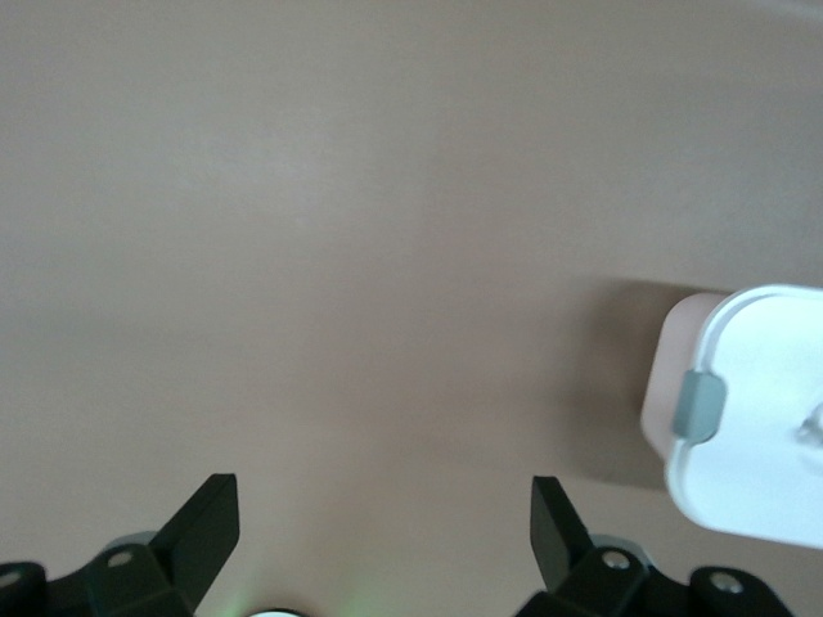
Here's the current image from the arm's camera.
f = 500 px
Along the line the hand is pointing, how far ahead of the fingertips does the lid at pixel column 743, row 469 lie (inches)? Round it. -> 11 inches
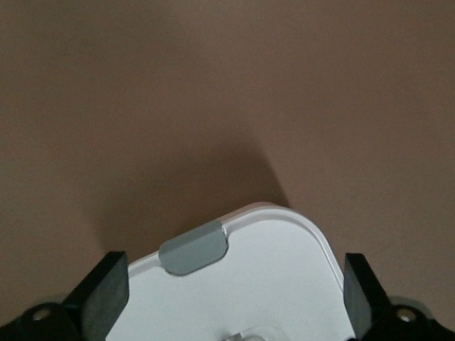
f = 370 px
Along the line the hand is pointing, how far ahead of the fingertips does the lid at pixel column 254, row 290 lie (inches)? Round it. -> 7 inches
